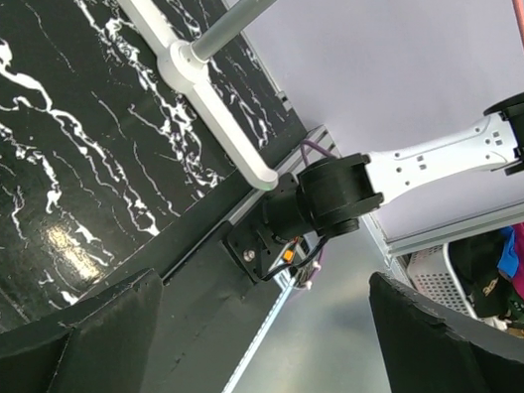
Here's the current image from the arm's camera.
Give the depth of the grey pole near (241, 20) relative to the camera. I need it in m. 0.397 meters
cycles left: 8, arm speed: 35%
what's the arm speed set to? 35%
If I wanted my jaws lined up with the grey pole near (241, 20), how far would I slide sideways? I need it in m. 0.032 meters left
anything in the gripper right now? No, it looks empty
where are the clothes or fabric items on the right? in the white basket
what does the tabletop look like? It's black with a white marble-style vein pattern.
